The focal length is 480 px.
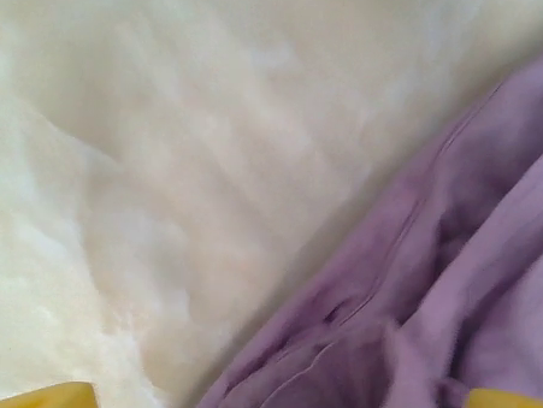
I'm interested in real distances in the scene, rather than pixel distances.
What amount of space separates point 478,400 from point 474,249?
0.229ft

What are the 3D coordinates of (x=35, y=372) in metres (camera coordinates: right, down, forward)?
(-0.070, 0.050, 0.138)

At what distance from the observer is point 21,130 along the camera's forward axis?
5.38 inches

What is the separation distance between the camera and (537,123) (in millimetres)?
160

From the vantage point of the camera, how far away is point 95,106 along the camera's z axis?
14.2 centimetres

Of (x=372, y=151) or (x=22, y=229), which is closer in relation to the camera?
(x=22, y=229)

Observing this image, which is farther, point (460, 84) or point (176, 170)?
point (460, 84)

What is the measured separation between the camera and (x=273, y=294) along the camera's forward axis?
157mm

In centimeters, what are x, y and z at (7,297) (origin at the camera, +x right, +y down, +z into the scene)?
(-7.7, 2.7, 13.6)

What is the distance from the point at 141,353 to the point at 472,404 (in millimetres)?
99

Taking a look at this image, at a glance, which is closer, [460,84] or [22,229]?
[22,229]

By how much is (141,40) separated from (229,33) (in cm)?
2.7

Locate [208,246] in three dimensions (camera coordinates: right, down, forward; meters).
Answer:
(-0.020, 0.014, 0.151)

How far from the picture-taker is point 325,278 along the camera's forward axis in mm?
157

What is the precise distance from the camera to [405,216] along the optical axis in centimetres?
15.9

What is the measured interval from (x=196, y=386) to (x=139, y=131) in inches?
3.26

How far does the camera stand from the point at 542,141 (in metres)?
0.161

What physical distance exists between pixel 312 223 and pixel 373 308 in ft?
0.114

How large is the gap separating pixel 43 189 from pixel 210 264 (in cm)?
5.4

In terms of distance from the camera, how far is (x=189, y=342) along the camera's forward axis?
0.150 metres

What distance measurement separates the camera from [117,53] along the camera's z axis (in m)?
0.143
